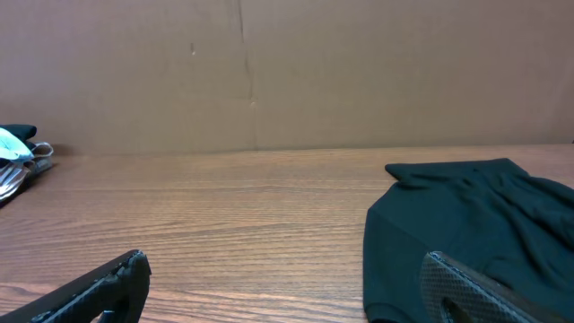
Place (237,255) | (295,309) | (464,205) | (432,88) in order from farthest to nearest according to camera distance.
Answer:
(432,88)
(464,205)
(237,255)
(295,309)

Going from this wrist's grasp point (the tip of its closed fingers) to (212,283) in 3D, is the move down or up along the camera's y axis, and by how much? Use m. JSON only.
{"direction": "down", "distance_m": 0.103}

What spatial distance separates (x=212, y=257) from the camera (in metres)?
0.36

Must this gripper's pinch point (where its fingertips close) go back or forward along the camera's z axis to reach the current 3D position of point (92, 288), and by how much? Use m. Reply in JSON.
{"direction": "back", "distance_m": 0.026}

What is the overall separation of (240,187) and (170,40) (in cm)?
31.2

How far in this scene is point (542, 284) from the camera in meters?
0.28

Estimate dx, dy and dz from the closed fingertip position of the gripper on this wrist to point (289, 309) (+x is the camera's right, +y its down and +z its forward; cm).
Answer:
(0.5, 11.4, 19.3)

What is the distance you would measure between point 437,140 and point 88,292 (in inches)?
25.78

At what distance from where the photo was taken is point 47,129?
0.68 meters

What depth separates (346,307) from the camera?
286 mm

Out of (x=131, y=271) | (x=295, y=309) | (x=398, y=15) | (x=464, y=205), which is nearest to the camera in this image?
(x=131, y=271)

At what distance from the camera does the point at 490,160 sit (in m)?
0.52

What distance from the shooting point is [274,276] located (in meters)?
0.33

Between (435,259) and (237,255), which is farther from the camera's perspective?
(237,255)

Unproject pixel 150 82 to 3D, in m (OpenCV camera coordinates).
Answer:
(-0.276, -0.161, 0.595)

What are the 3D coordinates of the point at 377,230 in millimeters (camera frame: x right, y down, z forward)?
(121, 91, 377)

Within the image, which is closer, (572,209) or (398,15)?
(572,209)

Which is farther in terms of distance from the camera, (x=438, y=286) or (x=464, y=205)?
(x=464, y=205)

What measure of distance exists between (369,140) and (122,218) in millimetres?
483

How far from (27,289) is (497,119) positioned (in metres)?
0.80

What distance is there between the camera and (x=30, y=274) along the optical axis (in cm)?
35.8

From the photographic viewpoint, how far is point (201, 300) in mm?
305

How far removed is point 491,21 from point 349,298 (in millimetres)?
516

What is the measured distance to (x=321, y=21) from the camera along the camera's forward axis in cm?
51.5

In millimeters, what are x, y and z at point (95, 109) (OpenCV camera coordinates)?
(-418, -111, 639)

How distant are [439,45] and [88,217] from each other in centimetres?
66.6

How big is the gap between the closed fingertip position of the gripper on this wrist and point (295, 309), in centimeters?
22.5
